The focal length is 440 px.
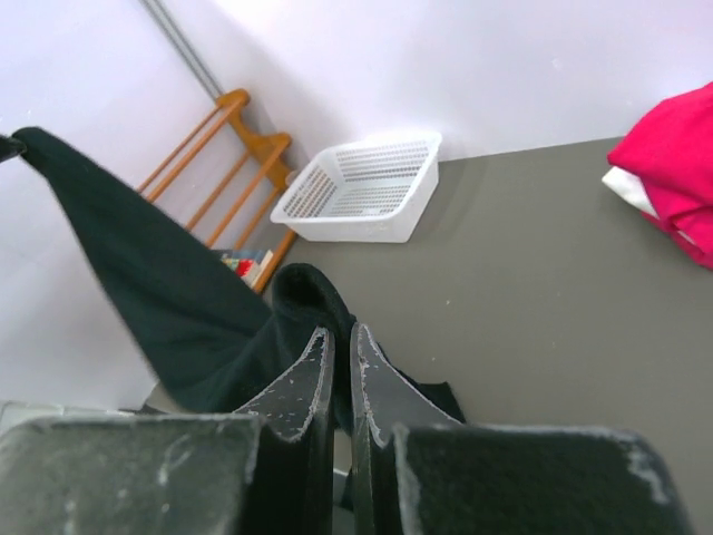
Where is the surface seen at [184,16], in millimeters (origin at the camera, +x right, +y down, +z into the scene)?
(-386, -572, 969)

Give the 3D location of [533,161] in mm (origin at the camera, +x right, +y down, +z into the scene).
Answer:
(350, -218, 860)

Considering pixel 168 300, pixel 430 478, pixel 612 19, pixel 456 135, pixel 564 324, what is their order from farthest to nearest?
pixel 456 135 > pixel 612 19 > pixel 564 324 > pixel 168 300 > pixel 430 478

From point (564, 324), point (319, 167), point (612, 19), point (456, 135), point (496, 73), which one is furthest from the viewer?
point (319, 167)

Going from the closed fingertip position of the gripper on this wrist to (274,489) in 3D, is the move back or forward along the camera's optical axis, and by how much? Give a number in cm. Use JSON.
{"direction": "back", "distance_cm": 11.3}

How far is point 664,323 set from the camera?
0.539 metres

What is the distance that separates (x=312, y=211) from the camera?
1047 mm

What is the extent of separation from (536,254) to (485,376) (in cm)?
22.8

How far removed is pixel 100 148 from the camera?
88.2 centimetres

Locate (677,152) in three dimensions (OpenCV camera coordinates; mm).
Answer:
(385, -142, 516)

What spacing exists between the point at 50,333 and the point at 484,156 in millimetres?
938

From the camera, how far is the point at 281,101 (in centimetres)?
105.4

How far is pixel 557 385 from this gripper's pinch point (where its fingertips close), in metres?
0.492

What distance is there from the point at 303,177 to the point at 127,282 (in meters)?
0.658

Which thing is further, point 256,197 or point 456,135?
point 256,197

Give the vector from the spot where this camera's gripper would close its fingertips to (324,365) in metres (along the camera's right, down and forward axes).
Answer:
(-0.004, 0.002, -0.047)

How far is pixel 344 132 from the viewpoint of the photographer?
41.30 inches

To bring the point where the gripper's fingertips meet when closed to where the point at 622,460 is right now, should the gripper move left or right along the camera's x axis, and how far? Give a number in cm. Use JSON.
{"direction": "right", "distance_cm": 2.3}

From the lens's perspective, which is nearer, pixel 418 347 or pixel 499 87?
pixel 418 347

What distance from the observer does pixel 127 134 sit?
0.924m

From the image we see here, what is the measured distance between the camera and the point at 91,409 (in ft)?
2.869

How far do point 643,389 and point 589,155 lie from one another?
0.470 m

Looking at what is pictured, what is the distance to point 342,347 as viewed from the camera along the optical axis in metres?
0.121

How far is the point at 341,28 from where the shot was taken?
0.852 meters

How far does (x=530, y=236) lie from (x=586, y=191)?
0.129 m

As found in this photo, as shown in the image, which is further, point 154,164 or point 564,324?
point 154,164

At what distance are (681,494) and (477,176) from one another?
0.640 metres
